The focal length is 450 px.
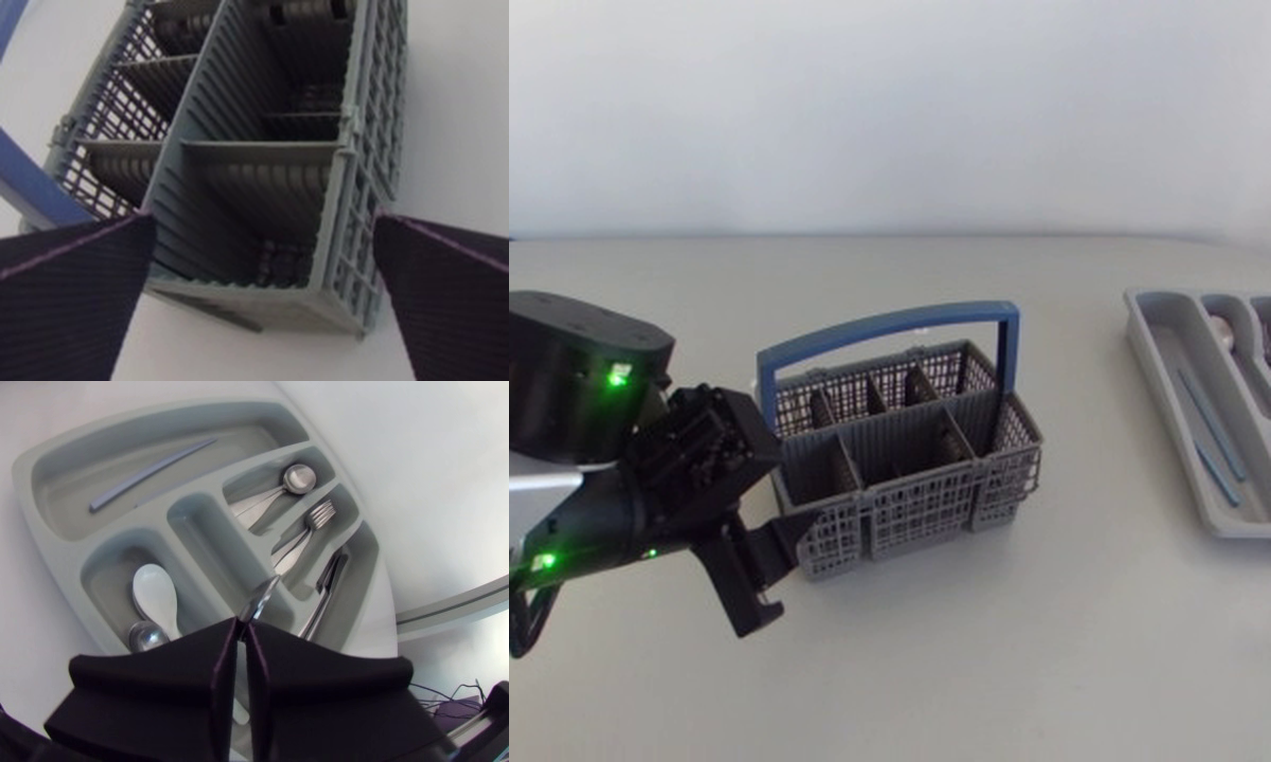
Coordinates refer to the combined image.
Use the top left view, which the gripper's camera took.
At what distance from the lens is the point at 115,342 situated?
9.2cm

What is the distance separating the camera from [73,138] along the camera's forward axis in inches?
8.98

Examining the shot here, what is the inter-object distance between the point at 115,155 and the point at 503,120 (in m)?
0.226

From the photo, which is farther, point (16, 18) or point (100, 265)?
point (16, 18)

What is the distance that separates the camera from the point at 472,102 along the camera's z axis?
0.260m

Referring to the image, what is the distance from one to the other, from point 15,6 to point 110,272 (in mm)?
79

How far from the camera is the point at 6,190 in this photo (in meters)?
0.121

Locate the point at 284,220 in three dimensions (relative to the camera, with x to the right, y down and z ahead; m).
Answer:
(0.015, 0.015, 0.227)

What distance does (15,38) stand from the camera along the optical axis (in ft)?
1.940

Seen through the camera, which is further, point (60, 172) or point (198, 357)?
point (198, 357)

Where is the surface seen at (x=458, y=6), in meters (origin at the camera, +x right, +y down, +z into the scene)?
(0.155, -0.133, 0.296)

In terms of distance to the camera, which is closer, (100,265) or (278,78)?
(100,265)

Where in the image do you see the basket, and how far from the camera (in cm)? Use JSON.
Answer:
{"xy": [262, 122], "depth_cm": 25.1}

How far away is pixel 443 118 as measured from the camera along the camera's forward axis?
0.869 feet

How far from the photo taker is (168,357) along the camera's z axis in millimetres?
270

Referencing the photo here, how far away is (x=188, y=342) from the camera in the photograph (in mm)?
270

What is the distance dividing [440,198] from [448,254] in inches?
7.18

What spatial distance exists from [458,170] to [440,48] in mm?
97
